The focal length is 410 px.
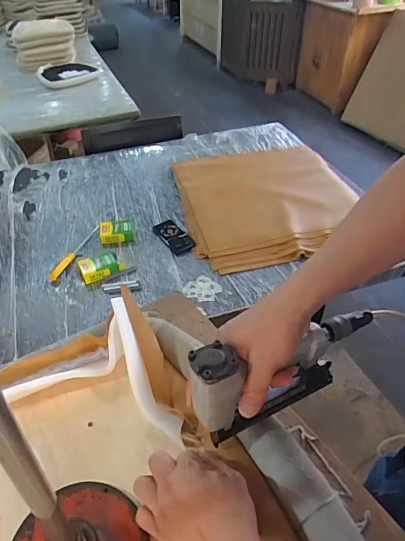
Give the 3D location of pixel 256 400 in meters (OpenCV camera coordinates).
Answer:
(0.055, 0.135, 0.451)

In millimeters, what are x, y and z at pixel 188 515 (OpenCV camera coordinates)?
(-15, 234, 418)

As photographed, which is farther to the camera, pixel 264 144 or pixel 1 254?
pixel 264 144

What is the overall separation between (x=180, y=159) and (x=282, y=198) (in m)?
0.506

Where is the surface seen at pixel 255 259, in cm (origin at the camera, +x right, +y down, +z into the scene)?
(16.1, -3.6, 128.7)

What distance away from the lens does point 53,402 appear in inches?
22.67

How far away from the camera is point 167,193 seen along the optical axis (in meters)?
1.583

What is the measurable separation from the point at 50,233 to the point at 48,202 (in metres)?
0.228

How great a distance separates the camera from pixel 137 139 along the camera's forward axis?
77.47 inches

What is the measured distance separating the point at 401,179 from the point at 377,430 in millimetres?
1223

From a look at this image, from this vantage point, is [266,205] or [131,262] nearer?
[131,262]

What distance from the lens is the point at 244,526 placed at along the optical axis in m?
0.402

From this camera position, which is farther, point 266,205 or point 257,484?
point 266,205

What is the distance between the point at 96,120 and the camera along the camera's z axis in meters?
2.444

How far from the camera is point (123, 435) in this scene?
1.791 ft

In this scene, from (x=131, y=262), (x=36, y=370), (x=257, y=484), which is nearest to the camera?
(x=257, y=484)

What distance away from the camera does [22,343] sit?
1057 mm

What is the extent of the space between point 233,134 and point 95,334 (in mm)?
1526

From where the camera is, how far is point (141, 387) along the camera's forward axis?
1.829 feet

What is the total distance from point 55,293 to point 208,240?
505 millimetres

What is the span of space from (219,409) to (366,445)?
1.132 meters

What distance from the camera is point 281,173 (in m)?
1.616

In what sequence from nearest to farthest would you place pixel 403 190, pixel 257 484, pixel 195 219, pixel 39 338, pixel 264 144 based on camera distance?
pixel 403 190, pixel 257 484, pixel 39 338, pixel 195 219, pixel 264 144
